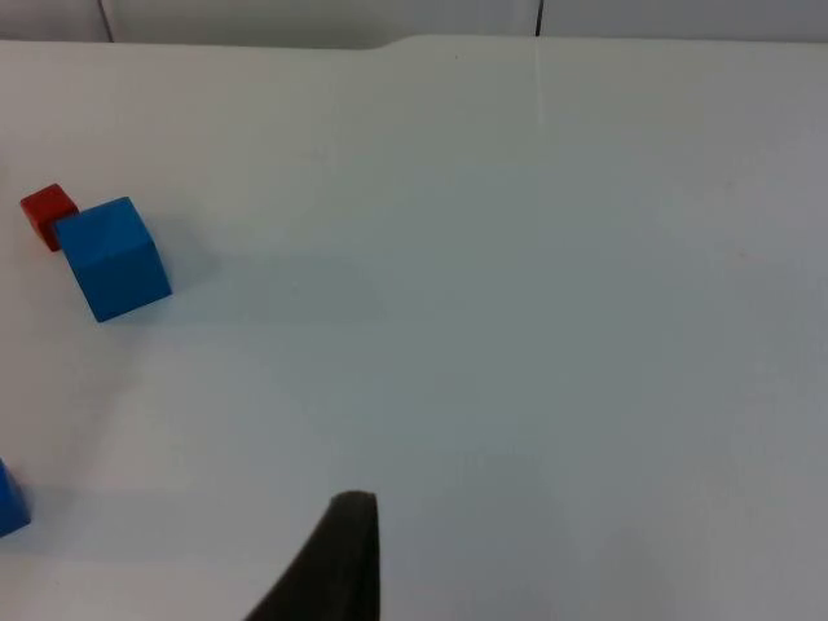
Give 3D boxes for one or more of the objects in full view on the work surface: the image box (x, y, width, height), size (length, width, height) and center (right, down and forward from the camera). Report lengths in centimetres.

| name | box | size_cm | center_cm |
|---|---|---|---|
| blue cube | [54, 198, 117, 124] | [4.9, 4.8, 5.0] | [-18.9, -2.9, 50.4] |

